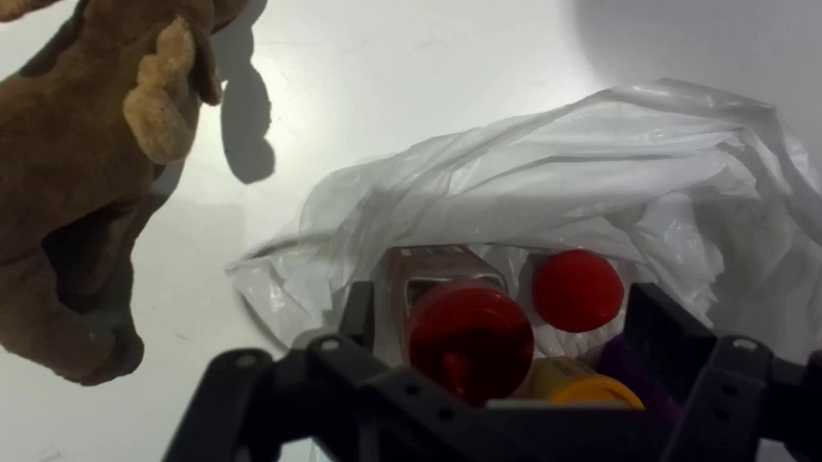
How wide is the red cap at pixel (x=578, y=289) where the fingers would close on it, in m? about 0.044 metres
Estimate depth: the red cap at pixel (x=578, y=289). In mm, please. about 239 millimetres
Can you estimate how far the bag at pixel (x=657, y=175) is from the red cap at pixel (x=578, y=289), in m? about 0.066 metres
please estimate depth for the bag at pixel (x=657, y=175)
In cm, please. about 22.2 centimetres
